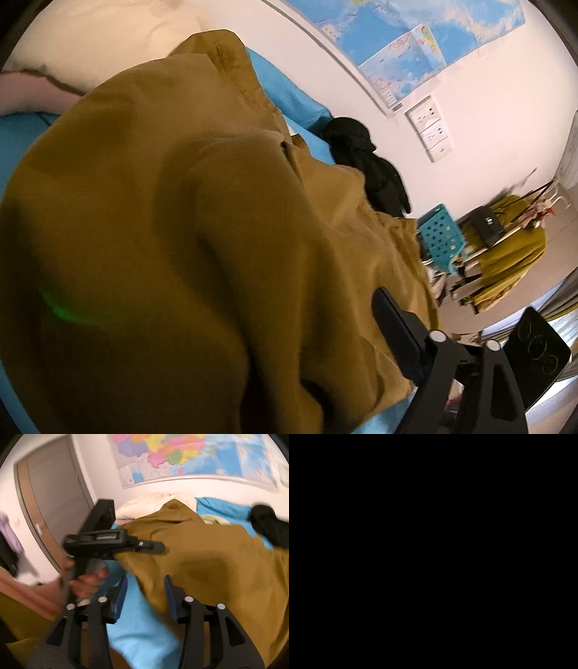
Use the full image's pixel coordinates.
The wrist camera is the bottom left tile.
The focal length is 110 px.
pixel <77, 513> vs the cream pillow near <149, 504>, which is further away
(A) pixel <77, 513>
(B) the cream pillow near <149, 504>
A
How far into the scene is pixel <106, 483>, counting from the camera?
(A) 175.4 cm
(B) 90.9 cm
B
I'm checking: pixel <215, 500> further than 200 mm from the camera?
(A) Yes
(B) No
A
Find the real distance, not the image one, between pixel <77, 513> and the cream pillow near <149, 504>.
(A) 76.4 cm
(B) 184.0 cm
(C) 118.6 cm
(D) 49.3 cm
C
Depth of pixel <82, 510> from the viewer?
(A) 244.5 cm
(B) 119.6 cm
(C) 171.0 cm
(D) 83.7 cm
B
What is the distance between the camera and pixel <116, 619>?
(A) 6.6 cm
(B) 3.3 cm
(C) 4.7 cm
A
